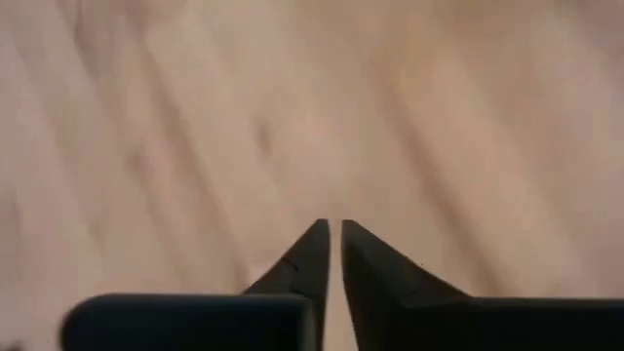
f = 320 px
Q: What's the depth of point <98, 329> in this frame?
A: 0.034 m
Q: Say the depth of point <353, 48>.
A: 0.209 m
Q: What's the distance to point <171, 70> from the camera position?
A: 0.224 m
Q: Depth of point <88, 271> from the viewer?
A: 0.222 m
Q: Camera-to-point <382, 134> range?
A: 0.204 m
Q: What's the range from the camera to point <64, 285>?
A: 0.224 m
